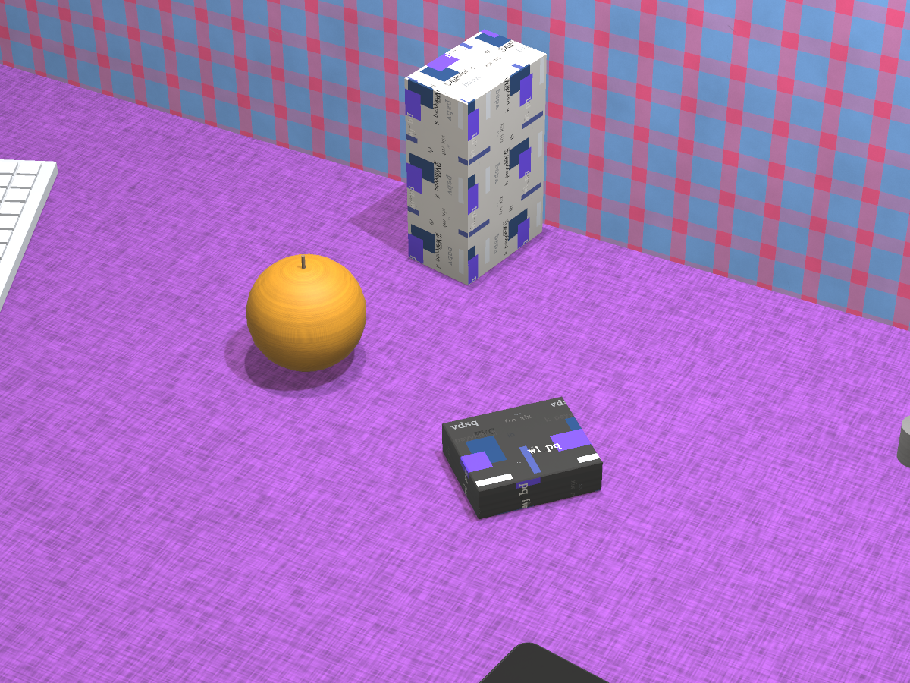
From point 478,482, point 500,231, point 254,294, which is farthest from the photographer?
point 500,231

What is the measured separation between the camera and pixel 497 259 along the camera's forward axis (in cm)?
157.7

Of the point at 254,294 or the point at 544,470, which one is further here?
the point at 254,294

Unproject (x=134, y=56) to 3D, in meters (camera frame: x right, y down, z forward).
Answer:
(-0.303, -0.270, 1.980)

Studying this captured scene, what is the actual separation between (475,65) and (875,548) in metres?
0.450

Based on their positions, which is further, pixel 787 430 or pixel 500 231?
pixel 500 231

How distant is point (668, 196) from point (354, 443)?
0.470 m

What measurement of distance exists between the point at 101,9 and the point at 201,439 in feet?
2.244

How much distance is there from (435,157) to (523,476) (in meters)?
0.280

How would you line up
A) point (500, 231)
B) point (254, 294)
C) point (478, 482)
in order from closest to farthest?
point (478, 482), point (254, 294), point (500, 231)

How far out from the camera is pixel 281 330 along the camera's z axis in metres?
1.430

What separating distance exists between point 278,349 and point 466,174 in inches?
7.48

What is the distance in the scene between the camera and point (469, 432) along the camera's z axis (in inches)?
54.50

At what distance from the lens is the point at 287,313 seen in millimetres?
1427

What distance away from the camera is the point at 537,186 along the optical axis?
1581 millimetres

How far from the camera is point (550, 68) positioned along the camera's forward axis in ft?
5.744

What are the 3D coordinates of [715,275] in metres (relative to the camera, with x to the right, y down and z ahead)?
(0.195, -0.049, 1.567)

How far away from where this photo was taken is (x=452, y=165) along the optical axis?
150.4 cm

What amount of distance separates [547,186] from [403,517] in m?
0.542

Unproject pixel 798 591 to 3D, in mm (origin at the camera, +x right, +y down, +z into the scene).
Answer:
(213, 155, 1300)

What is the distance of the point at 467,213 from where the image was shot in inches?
59.80

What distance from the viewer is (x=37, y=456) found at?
1.406m

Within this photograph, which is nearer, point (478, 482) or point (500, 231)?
point (478, 482)
